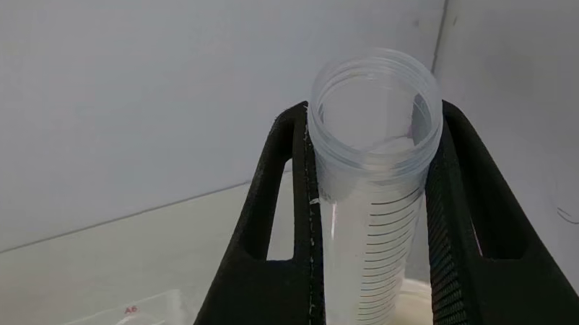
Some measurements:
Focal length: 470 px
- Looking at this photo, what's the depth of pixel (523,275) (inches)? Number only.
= 3.8
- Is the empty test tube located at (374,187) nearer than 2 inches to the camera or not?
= nope
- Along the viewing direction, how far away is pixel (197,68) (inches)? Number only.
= 10.6
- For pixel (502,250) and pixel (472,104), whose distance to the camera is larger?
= pixel (472,104)
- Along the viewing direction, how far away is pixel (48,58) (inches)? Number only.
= 9.5
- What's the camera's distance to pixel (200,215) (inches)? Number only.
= 14.4
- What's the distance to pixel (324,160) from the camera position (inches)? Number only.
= 5.6
